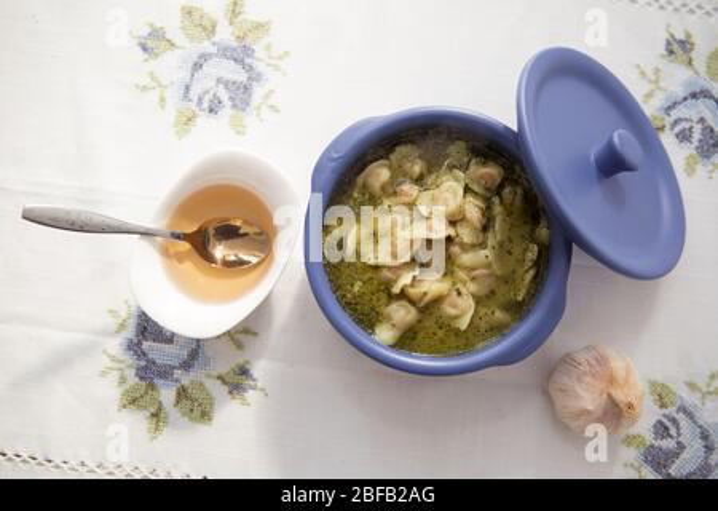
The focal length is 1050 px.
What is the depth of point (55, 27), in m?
0.673
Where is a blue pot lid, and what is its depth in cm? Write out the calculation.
Position in the image: (599, 163)
Edge pixels: (538, 53), (661, 275)
Size in pixels = √((661 - 538)² + (275 - 53)²) = 254 px
Physical size ≈ 14.6 cm
Distance from the camera = focal length × physical size / size in pixels = 1050 × 14.6 / 254 = 60.4 cm
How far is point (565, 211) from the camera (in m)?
0.571
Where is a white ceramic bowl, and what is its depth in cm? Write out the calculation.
Position in the image: (158, 277)
Edge pixels: (163, 326), (270, 165)
Size in pixels = √((270 - 163)² + (326 - 165)²) = 193 px
Physical size ≈ 11.2 cm
Distance from the camera = focal length × physical size / size in pixels = 1050 × 11.2 / 193 = 60.9 cm
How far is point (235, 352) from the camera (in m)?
0.647
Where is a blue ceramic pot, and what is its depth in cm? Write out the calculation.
Position in the image: (340, 318)
Edge pixels: (343, 133), (516, 360)
Size in pixels = √((516 - 343)² + (360 - 133)²) = 285 px
Physical size ≈ 16.2 cm
Distance from the camera = focal length × physical size / size in pixels = 1050 × 16.2 / 285 = 59.7 cm
